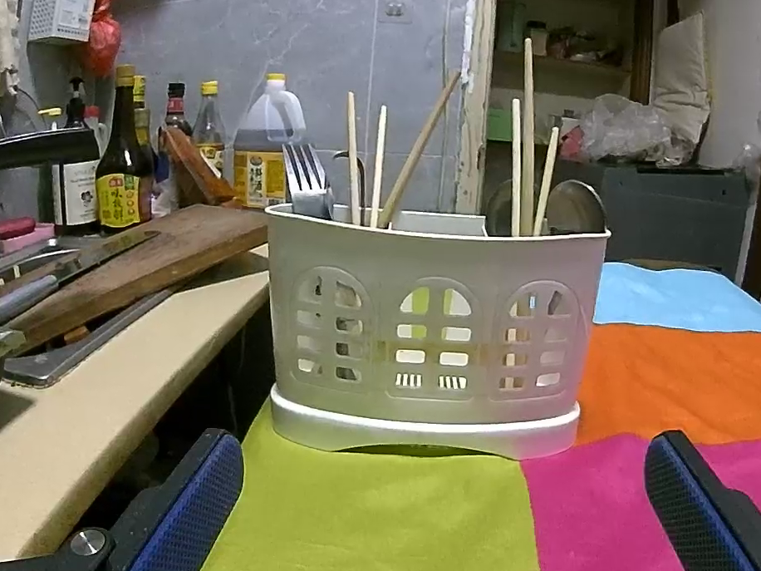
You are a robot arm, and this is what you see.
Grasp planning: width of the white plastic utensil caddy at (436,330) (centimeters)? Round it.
18 centimeters
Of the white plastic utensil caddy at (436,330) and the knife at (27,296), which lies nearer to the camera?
the white plastic utensil caddy
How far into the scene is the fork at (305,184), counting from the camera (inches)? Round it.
11 inches
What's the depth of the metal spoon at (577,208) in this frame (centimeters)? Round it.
28 centimeters
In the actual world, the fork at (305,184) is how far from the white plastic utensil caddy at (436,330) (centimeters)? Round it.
12 centimeters
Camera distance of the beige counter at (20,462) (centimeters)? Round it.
20 centimeters
